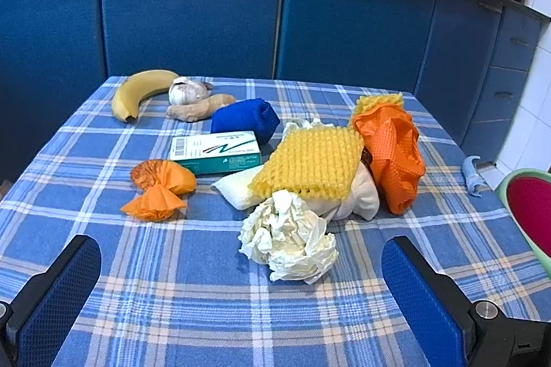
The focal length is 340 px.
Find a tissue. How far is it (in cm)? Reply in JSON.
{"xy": [283, 234], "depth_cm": 22.5}
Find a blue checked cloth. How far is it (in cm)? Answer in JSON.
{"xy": [190, 364], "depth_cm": 17.2}
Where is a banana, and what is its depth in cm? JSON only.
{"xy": [150, 82], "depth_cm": 47.7}
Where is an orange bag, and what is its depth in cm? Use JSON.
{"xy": [162, 180], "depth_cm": 29.8}
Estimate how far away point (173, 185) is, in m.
0.296
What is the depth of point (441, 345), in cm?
6.3
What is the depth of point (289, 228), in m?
0.225
